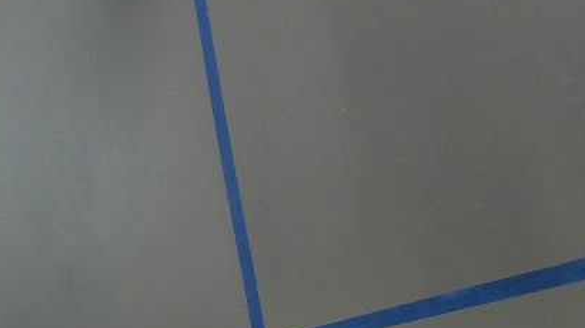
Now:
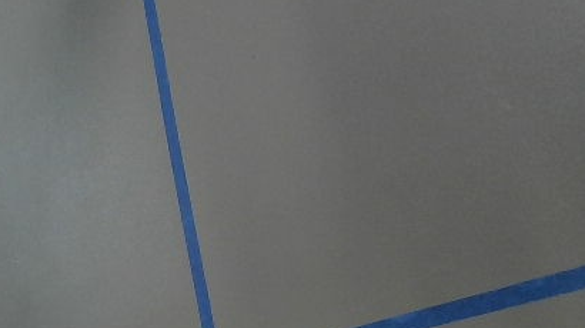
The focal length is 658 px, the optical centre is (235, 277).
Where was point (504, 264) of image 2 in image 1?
[562, 242]
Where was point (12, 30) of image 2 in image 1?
[55, 7]
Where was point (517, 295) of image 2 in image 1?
[575, 274]
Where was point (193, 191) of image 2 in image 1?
[240, 168]
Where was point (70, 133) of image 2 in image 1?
[114, 110]
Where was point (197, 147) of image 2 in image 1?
[244, 124]
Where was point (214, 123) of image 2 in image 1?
[262, 100]
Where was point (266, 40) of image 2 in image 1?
[316, 16]
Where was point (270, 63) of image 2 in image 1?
[321, 39]
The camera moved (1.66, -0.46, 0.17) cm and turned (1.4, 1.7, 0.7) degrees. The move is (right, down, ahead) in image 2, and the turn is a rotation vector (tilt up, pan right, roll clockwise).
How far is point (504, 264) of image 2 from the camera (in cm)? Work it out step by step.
Match in image 1: (562, 242)
Lens distortion: small
Corrected for the turn = (562, 242) rotated by (-1.4, -1.7, -0.7) degrees = (537, 255)
Disparity in x = 537 - 504 = 33 px
Pixels from centre = 537 - 235 = 302 px
Depth = (focal length * move right - pixels from centre * move ahead) / disparity = (658 * 1.66 - 302 * 0.17) / 33 = (1092.28 - 51.34) / 33 = 1040.94 / 33 = 31.5 cm
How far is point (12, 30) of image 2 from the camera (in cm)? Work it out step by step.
Match in image 1: (55, 7)
Lens distortion: small
Corrected for the turn = (55, 7) rotated by (-1.4, -1.7, -0.7) degrees = (32, 26)
Disparity in x = 32 - 12 = 20 px
Pixels from centre = 32 - 235 = -203 px
Depth = (focal length * move right - pixels from centre * move ahead) / disparity = (658 * 1.66 - (-203) * 0.17) / 20 = (1092.28 - (-34.51)) / 20 = 1126.79 / 20 = 56.3 cm
